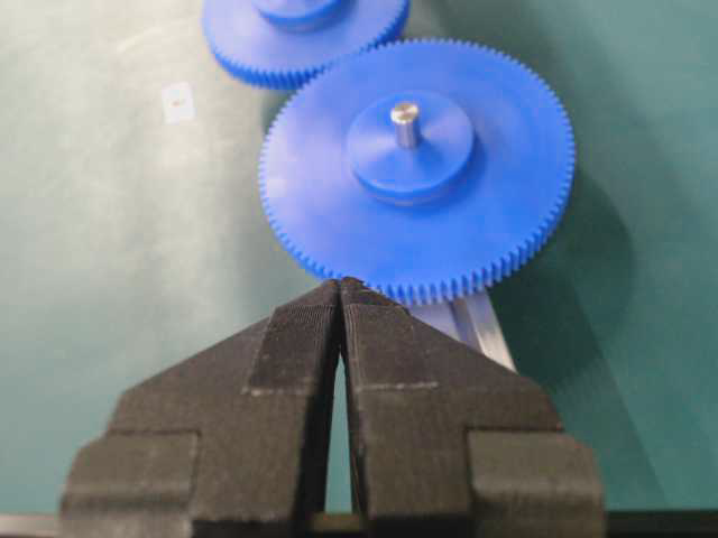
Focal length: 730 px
Prompt: Does the small gear seen at (303, 39) appear closer to the camera than point (356, 142) in this picture?
A. Yes
B. No
Response: B

Prompt: Depth estimate for point (157, 151), please.
A. 0.45 meters
B. 0.21 meters
Response: A

Prompt: How far is the small gear seen at (303, 39) located from point (230, 470)?
A. 0.04 meters
B. 0.08 meters
C. 0.17 meters
D. 0.35 meters
Response: D

Prompt: The big gear seen at (419, 168) further away than point (165, 441)?
A. No
B. Yes
Response: B

Prompt: How far away from the viewer does point (508, 213) sit?
A. 1.15 meters
B. 0.32 meters
C. 0.17 meters
D. 0.60 meters
Response: B

Prompt: Find the distance between point (230, 470) and the camera.
A. 0.11 meters
B. 0.06 meters
C. 0.04 meters
D. 0.08 meters
Response: D

Prompt: Estimate how far from the lens point (28, 160) is.
A. 0.21 meters
B. 0.46 meters
Response: B

Prompt: How much distance lies between the big gear seen at (419, 168) and point (157, 151), point to point?
A. 0.50 meters
B. 0.12 meters
C. 0.31 meters
D. 0.19 meters
Response: D

